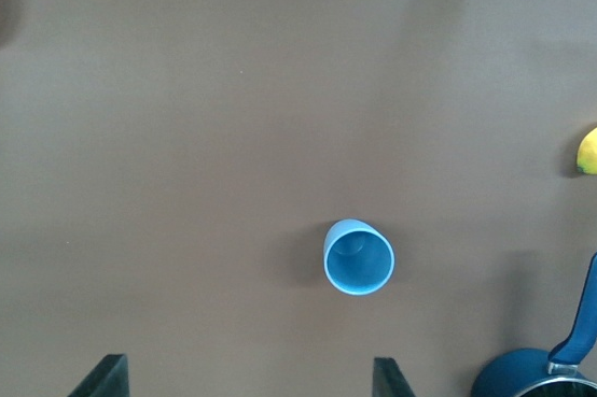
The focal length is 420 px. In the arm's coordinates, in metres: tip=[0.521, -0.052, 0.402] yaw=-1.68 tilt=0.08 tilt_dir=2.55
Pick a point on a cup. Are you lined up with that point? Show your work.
Cup: pixel (359, 256)
Spot straight below the gripper: (281, 205)
Gap right in the picture ≈ 0.104 m
Gap up in the picture ≈ -0.069 m
Picture right, in the arm's axes = (cos(yaw), sin(yaw)) = (cos(-1.68), sin(-1.68)) = (-0.109, -0.994)
Picture up, in the arm's axes = (-sin(yaw), cos(yaw)) = (0.994, -0.109)
Move = gap right × picture right + gap up × picture up = 0.104 × (-0.109, -0.994) + (-0.069) × (0.994, -0.109) = (-0.080, -0.096) m
Target = tip + move = (0.521, -0.052) + (-0.080, -0.096) = (0.441, -0.148) m
Length of the move = √((-0.080)² + (-0.096)²) = 0.125 m
Lined up (within 0.02 m)? 0.125 ≥ 0.02, so no
